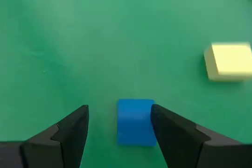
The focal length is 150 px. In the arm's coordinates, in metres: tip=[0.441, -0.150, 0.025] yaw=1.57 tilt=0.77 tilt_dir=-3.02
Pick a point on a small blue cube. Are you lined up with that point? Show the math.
Small blue cube: at (136, 122)
Where the gripper would land if it went straight down: (119, 112)
Offset right in the picture ≈ 0.012 m
Offset up in the picture ≈ -0.007 m
Picture right, in the arm's axes = (cos(yaw), sin(yaw)) = (cos(1.57), sin(1.57)) = (0.001, 1.000)
Picture up, in the arm's axes = (-sin(yaw), cos(yaw)) = (-1.000, 0.001)
Move = offset right × picture right + offset up × picture up = 0.012 × (0.001, 1.000) + (-0.007) × (-1.000, 0.001) = (0.007, 0.012) m
Goal = tip + move = (0.441, -0.150) + (0.007, 0.012) = (0.448, -0.138) m
Distance to move = √(0.007² + 0.012²) = 0.014 m
Lined up (within 0.02 m)? 0.014 < 0.02, so yes
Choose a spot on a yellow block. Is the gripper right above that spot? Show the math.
Yellow block: at (229, 61)
Where the gripper would land if it went straight down: (119, 112)
Offset right in the picture ≈ 0.096 m
Offset up in the picture ≈ 0.044 m
Picture right, in the arm's axes = (cos(yaw), sin(yaw)) = (cos(1.57), sin(1.57)) = (0.001, 1.000)
Picture up, in the arm's axes = (-sin(yaw), cos(yaw)) = (-1.000, 0.001)
Move = offset right × picture right + offset up × picture up = 0.096 × (0.001, 1.000) + 0.044 × (-1.000, 0.001) = (-0.044, 0.096) m
Goal = tip + move = (0.441, -0.150) + (-0.044, 0.096) = (0.397, -0.054) m
Distance to move = √((-0.044)² + 0.096²) = 0.106 m
Lined up (within 0.02 m)? 0.106 ≥ 0.02, so no
